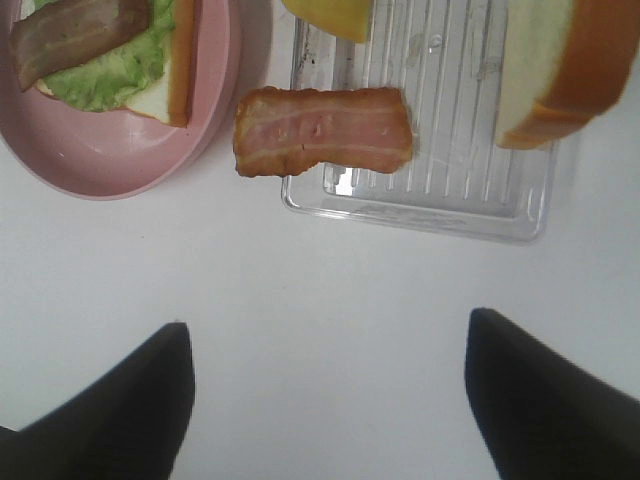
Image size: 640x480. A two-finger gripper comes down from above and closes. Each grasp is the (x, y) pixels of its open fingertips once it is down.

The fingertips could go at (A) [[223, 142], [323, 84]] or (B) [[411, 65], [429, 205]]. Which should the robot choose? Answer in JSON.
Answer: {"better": "A", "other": "slips"}

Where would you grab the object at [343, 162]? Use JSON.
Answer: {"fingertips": [[266, 55], [275, 212]]}

